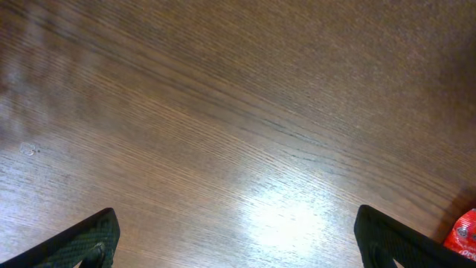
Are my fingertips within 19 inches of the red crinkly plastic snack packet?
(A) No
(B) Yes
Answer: B
